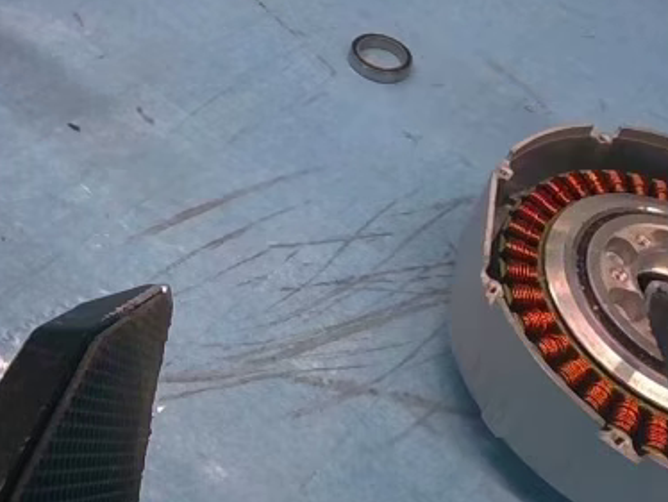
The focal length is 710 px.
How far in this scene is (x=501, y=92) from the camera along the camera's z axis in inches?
10.73

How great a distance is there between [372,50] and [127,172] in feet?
0.37

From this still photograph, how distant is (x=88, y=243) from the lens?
0.645 feet

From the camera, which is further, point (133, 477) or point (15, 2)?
point (15, 2)

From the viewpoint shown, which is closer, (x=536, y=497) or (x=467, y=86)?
(x=536, y=497)

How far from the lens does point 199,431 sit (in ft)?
0.56

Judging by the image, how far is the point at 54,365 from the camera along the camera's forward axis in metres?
0.07

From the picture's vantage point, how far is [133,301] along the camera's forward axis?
3.53 inches

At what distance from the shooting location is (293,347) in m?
0.19

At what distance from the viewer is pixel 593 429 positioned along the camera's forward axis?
0.481ft

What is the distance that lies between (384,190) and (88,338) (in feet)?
0.52

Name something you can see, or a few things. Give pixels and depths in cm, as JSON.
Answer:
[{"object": "housing", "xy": [624, 301], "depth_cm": 17.1}]

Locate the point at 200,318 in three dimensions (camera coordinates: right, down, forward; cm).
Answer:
(-3.5, 1.8, 18.8)

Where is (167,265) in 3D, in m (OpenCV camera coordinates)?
(-0.046, 0.004, 0.196)

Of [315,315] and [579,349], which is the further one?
[315,315]

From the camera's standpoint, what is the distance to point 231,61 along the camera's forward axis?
0.26 metres

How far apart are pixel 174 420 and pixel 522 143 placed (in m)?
0.12
